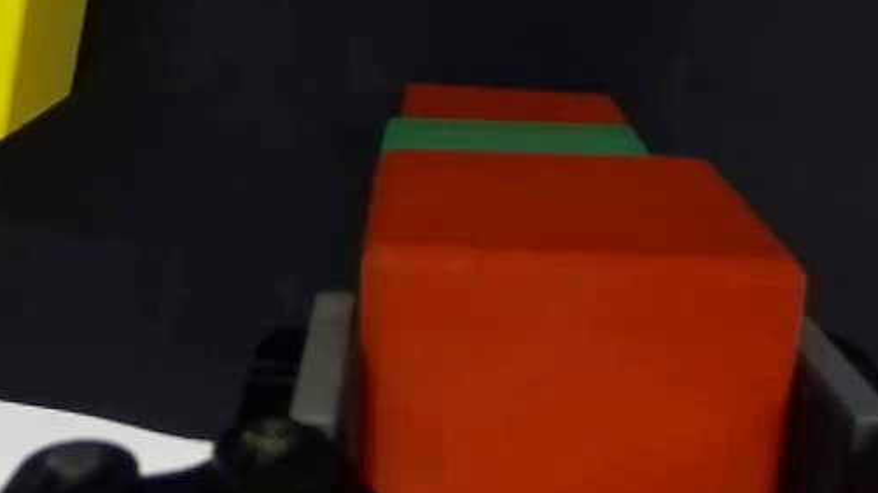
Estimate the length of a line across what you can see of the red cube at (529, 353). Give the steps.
Actual size: about 5.2 cm
Opposite edges: (359, 328), (793, 394)
Apparent size = sqrt((793 - 359)^2 + (394 - 328)^2) = 439 px
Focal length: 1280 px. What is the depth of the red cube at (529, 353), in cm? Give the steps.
Depth = focal length * actual size / apparent size = 1280 * 5.2 / 439 = 15.2 cm
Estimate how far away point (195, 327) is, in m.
0.336
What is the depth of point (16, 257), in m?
0.335
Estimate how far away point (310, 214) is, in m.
0.323
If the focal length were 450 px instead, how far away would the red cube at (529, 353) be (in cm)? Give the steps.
Depth = focal length * actual size / apparent size = 450 * 5.2 / 439 = 5.3 cm
